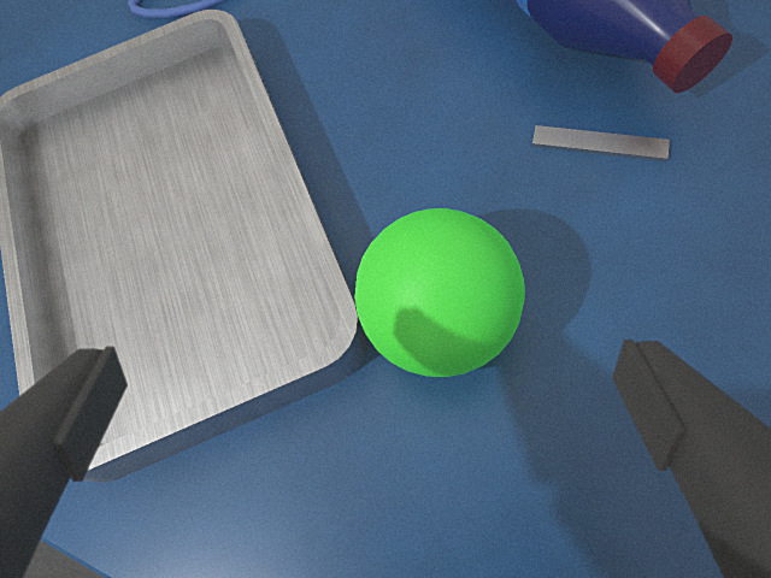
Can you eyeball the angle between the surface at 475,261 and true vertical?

67 deg.

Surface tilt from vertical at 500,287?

42 deg.

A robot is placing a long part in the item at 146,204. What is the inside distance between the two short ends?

0.207 meters.

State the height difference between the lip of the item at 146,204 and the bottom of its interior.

0.020 meters.

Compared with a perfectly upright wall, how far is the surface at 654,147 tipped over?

90 deg.

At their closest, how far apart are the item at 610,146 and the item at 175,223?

0.111 meters.

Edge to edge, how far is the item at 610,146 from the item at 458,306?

0.073 meters.

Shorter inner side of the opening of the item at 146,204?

0.132 meters.

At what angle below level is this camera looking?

66 deg.

